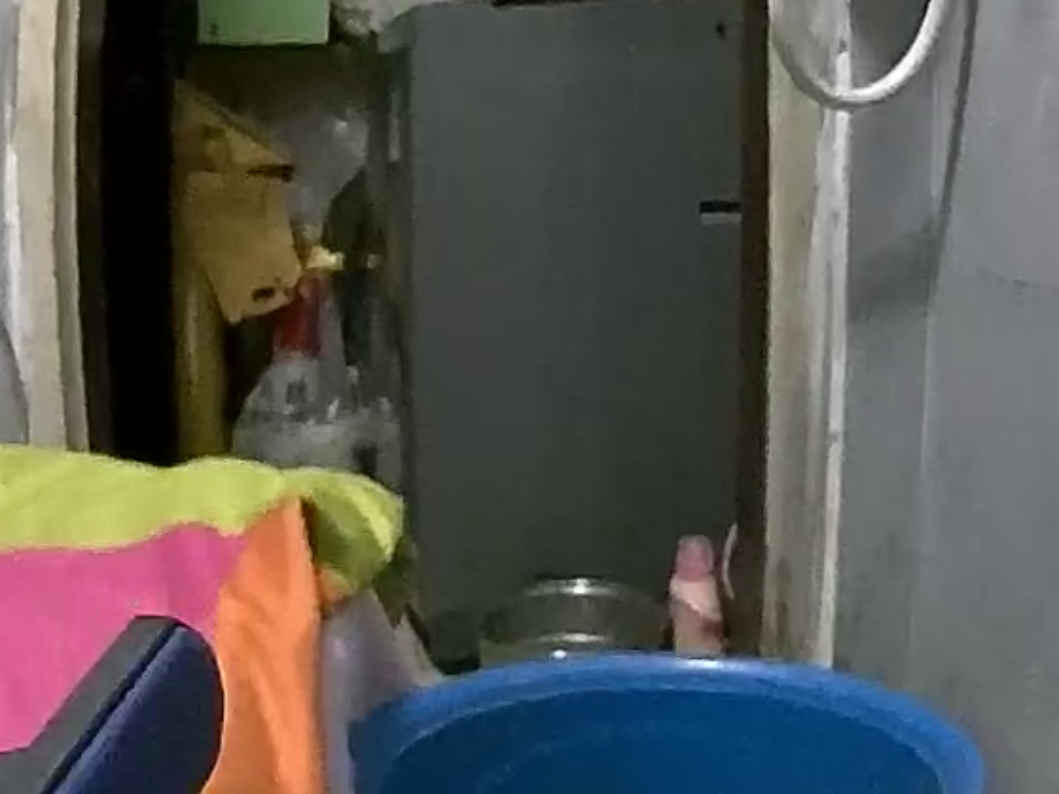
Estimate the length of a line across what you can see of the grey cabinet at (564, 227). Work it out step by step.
Physical size ≈ 69.7 cm
Edges: (559, 5), (572, 573)
Size in pixels = √((572 - 559)² + (573 - 5)²) = 568 px
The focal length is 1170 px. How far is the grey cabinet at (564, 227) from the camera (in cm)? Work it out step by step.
Depth = focal length × physical size / size in pixels = 1170 × 69.7 / 568 = 143.6 cm
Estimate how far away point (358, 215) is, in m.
1.814
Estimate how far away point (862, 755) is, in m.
0.518
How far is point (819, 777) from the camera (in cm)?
53.7
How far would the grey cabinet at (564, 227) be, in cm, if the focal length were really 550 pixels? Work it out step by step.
Depth = focal length × physical size / size in pixels = 550 × 69.7 / 568 = 67.5 cm
